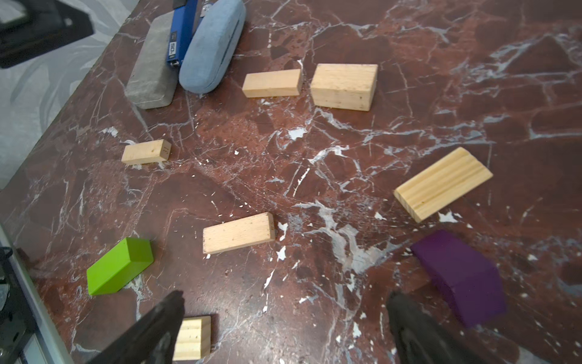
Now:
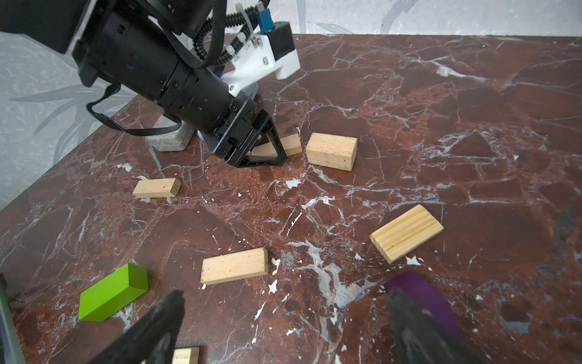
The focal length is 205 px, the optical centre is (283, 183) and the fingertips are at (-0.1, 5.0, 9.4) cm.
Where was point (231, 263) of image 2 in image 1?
[234, 232]
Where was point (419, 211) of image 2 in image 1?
[459, 156]
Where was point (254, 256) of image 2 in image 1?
[257, 223]
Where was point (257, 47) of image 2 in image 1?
out of view
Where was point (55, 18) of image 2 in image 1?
out of view
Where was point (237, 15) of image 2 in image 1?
out of view
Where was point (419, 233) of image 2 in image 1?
[459, 184]
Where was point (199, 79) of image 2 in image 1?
out of view
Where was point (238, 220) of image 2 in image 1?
[237, 181]
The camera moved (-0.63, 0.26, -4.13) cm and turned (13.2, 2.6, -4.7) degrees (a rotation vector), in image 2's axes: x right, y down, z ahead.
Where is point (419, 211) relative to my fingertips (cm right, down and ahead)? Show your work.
In image 1: (459, 156)
Lens distortion: small
With the camera's turn undone = (459, 156) rotated by (-13.2, -2.6, 4.7) degrees = (444, 217)
Shift in x = 444 - 419 = 25 px
Pixels from centre = 444 - 283 = 161 px
Depth = (focal length × move right - pixels from centre × move ahead) / shift = (205 × (-0.63) - 161 × (-4.13)) / 25 = (-129.15 - (-664.93)) / 25 = 535.78 / 25 = 21.4 cm
Right of the camera = (x - centre x) × depth / focal length = (419 - 283) × 21.4 / 205 = 14.2 cm
Down from the camera = (y - centre y) × depth / focal length = (211 - 183) × 21.4 / 205 = 2.9 cm
Offset = (right, down, depth) - fingertips = (14.2, 2.9, 21.4) - (-0.1, 5.0, 9.4) = (14.3, -2.1, 12.0) cm
Between the fingers? no
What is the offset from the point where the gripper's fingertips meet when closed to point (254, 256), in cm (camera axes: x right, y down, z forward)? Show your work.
In image 1: (257, 223)
Lens distortion: small, but non-square pixels can throw off triangulation
Depth ≈ 22.8 cm
Right of the camera ≈ -3.2 cm
Down from the camera ≈ 7.6 cm
Offset = (right, down, depth) - fingertips = (-3.2, 7.6, 22.8) - (-0.1, 5.0, 9.4) = (-3.1, 2.6, 13.4) cm
Between the fingers? no
